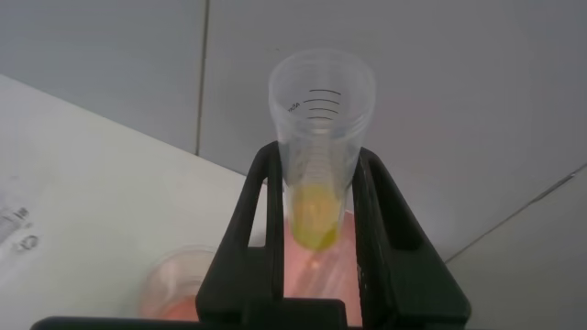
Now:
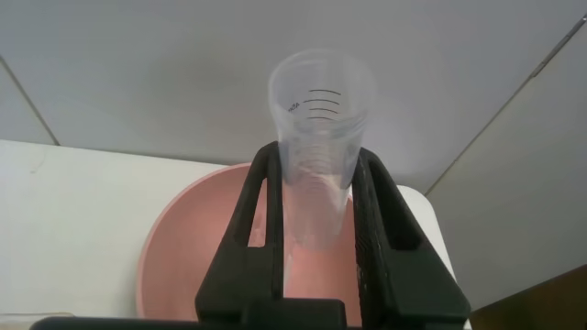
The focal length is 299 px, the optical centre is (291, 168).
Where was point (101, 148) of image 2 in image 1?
[226, 168]
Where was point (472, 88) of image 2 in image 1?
[491, 201]
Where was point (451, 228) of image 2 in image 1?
hidden
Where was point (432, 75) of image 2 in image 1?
[464, 185]
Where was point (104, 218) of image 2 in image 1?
[222, 215]
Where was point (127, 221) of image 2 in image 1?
hidden
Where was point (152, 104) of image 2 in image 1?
hidden
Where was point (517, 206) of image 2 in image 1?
[517, 300]
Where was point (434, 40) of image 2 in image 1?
[469, 166]
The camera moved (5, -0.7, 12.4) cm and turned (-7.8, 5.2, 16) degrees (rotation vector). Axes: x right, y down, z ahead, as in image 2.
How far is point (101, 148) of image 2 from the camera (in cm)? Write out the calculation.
Match in image 1: (226, 168)
Lens distortion: small
With the camera's turn undone = (226, 168) rotated by (7.8, -5.2, -16) degrees = (194, 149)
Disparity in x = 194 - 101 = 93 px
Pixels from centre = 194 - 291 = -97 px
Depth = (focal length × move right - pixels from centre × move ahead) / disparity = (299 × 5 - (-97) × 12.4) / 93 = (1495 - (-1202.8)) / 93 = 2697.8 / 93 = 29.0 cm
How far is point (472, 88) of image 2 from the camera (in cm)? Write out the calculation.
Match in image 1: (491, 201)
Lens distortion: small
With the camera's turn undone = (491, 201) rotated by (7.8, -5.2, -16) degrees = (451, 110)
Disparity in y = 110 - 88 = 22 px
Pixels from centre = 110 - 168 = -58 px
Depth = (focal length × move down - pixels from centre × move ahead) / disparity = (299 × (-0.7) - (-58) × 12.4) / 22 = (-209.3 - (-719.2)) / 22 = 509.9 / 22 = 23.2 cm
